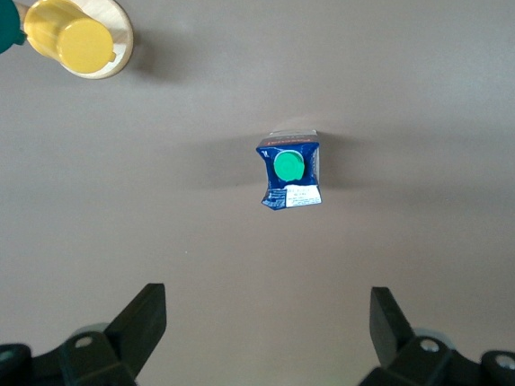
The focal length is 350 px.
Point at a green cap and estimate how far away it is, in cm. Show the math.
Position in the image: (288, 162)
Edge pixels: (273, 165), (304, 165)
Size in pixels = 304 - 273 = 31 px
Real size ≈ 3.4 cm
Depth = focal length * real size / size in pixels = 350 * 3.4 / 31 = 38.4 cm
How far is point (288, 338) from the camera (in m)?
0.651
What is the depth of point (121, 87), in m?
0.567
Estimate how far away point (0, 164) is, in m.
0.598
